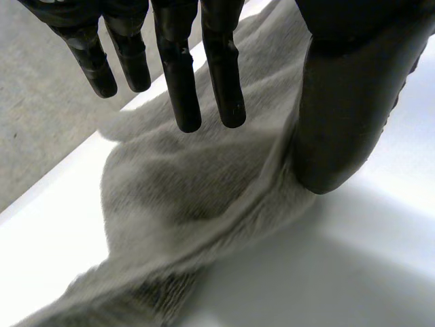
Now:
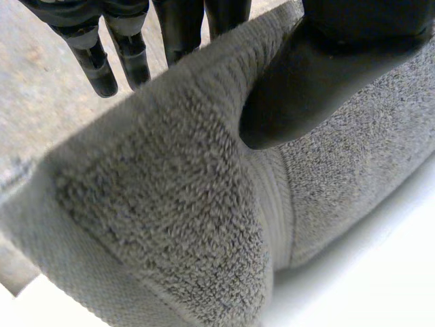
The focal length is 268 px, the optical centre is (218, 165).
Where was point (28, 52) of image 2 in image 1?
out of view
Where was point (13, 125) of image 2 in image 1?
out of view
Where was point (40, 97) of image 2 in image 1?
out of view
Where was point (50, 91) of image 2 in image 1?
out of view
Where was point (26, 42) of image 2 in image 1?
out of view
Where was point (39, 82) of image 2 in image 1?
out of view
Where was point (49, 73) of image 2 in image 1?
out of view
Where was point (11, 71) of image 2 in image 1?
out of view
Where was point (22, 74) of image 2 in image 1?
out of view
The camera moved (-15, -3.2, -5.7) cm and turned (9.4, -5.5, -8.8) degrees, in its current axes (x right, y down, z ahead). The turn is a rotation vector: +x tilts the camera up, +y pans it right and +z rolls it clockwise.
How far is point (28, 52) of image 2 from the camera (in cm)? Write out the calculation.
Same point in image 1: out of view, so can't triangulate
Depth by eye ≈ 55.0 cm
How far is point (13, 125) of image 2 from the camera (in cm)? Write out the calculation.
Same point in image 1: out of view, so can't triangulate
Depth by eye ≈ 55.2 cm
